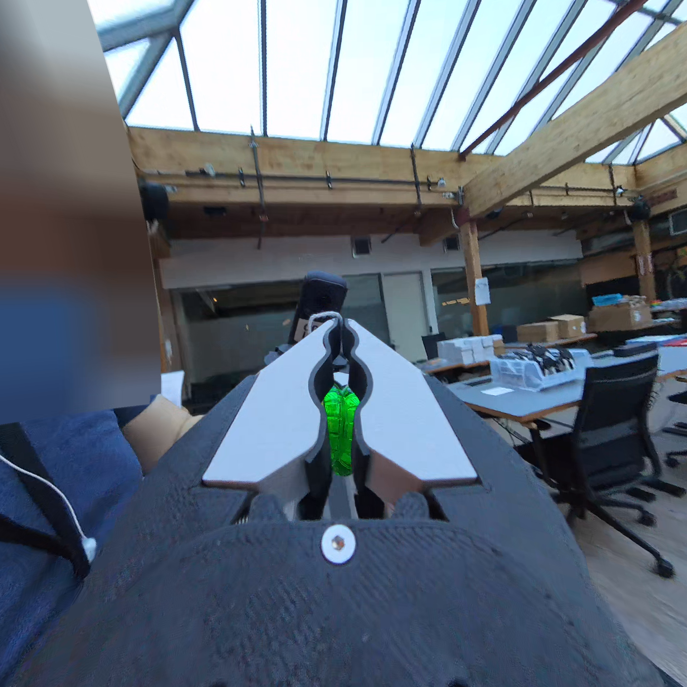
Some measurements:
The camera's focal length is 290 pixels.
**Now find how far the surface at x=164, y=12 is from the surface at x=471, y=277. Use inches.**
193.4

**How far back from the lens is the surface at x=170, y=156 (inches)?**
135.0

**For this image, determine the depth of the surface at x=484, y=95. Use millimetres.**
4264

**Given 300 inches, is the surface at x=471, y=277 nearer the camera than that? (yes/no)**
Yes

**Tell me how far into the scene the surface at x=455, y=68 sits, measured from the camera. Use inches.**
155.3

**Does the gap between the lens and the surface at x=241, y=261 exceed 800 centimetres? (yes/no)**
No

